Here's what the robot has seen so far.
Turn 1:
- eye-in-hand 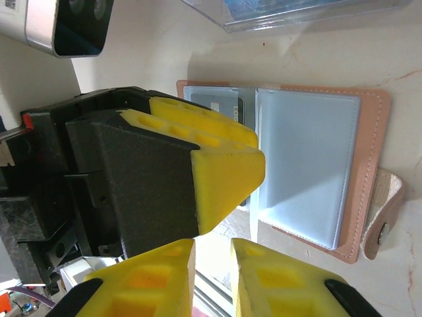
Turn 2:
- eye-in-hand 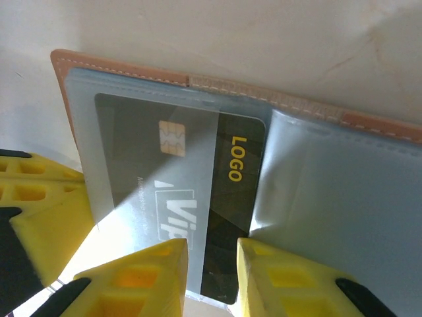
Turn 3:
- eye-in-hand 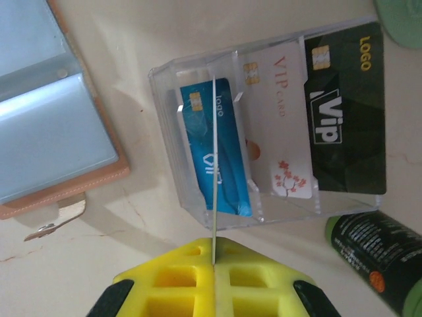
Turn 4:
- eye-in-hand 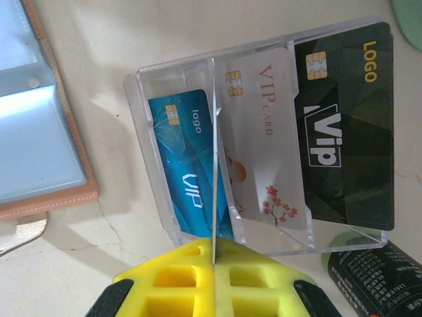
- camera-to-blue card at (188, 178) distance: 13.9 cm
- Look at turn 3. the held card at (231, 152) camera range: 15.1 cm
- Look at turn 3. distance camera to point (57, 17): 16.0 cm
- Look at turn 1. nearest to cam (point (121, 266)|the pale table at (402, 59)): point (121, 266)
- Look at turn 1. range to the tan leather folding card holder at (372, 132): 13.0 cm
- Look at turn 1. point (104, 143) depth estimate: 8.7 cm
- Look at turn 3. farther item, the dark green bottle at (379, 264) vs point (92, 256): point (92, 256)
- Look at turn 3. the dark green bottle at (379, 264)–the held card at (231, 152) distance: 11.8 cm
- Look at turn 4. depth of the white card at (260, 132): 12.3 cm
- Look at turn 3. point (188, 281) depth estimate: 7.2 cm
